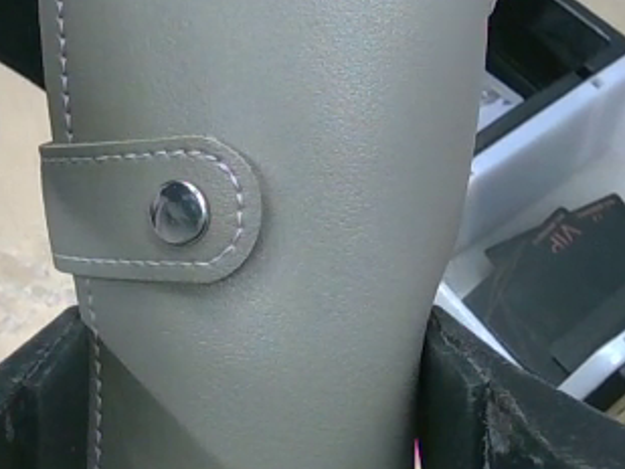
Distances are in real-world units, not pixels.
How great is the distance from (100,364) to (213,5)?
0.193ft

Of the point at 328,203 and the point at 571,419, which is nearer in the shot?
the point at 571,419

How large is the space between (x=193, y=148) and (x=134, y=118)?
0.038 feet

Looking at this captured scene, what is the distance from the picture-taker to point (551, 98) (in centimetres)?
42.3

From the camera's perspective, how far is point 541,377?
0.412 m

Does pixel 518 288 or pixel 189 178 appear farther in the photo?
pixel 518 288

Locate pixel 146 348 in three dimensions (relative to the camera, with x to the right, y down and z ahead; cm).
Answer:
(-2.5, 1.7, 11.9)

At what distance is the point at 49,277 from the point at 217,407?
15.77 inches

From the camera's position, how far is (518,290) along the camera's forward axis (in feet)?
1.417

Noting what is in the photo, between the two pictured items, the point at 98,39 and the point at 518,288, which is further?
the point at 518,288

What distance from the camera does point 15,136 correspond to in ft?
1.794

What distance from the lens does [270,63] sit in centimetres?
11.2

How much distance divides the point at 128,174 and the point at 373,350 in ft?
0.146

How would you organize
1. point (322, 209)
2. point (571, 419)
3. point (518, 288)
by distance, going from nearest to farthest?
point (571, 419), point (322, 209), point (518, 288)

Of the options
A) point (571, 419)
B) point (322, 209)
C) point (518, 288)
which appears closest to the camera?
point (571, 419)

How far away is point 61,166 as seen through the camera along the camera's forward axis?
120 millimetres

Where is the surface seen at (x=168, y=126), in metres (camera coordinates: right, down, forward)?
(-0.021, -0.016, 0.114)

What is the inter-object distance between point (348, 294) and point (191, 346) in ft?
0.080

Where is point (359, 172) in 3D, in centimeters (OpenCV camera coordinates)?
(0.7, -0.9, 11.5)

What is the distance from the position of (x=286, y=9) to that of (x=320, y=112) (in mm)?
15

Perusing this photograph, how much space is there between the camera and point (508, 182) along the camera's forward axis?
42.5 cm

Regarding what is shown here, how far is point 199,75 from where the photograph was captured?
0.113m

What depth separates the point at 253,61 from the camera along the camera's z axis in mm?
112
